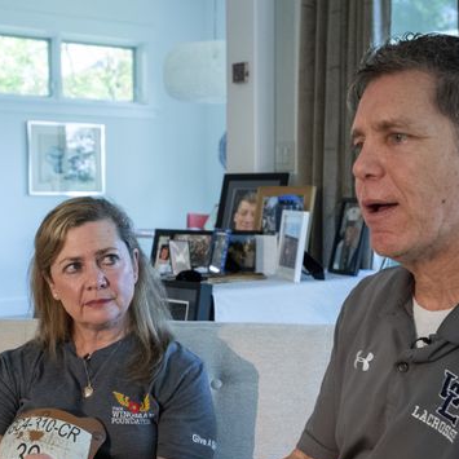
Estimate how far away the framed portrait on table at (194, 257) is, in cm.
342.0
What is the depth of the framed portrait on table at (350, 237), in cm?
372.1
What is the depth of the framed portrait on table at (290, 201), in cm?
371.5
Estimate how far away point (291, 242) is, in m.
3.37
